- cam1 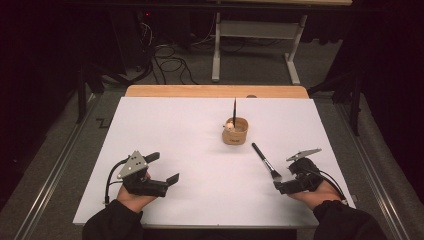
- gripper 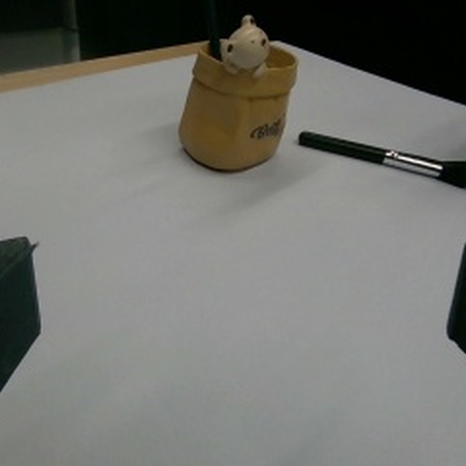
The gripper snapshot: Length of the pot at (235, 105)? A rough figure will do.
Around 10 centimeters, longest side.

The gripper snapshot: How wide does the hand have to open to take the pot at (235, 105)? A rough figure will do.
About 7 centimeters across.

